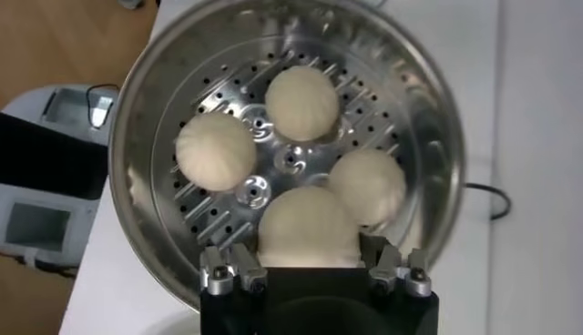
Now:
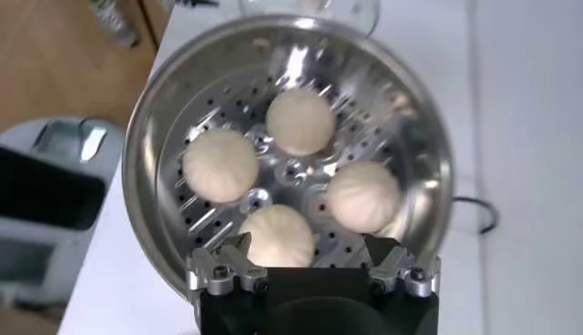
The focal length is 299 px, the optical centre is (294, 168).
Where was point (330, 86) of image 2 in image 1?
[335, 64]
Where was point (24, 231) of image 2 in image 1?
[39, 199]
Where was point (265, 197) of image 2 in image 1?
[263, 185]
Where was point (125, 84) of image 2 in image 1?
[131, 49]
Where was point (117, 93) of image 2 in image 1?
[124, 59]
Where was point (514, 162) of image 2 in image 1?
[535, 145]
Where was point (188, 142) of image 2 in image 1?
[183, 125]
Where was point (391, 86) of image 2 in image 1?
[402, 65]
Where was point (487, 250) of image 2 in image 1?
[497, 237]
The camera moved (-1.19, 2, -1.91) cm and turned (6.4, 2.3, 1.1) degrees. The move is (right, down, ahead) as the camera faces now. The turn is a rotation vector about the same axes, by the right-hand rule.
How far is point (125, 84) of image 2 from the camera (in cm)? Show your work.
Match in image 1: (131, 49)
Lens distortion: small
Without the rotation = (131, 49) rotated by (-6.4, -2.3, -1.1) degrees = (120, 87)
Shift in x = 120 − 125 = -5 px, too small to triangulate
Estimated depth ≈ 128.9 cm
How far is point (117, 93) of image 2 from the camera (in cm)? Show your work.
Match in image 1: (124, 59)
Lens distortion: small
Without the rotation = (124, 59) rotated by (-6.4, -2.3, -1.1) degrees = (112, 97)
Shift in x = 112 − 117 = -5 px, too small to triangulate
Estimated depth ≈ 127.2 cm
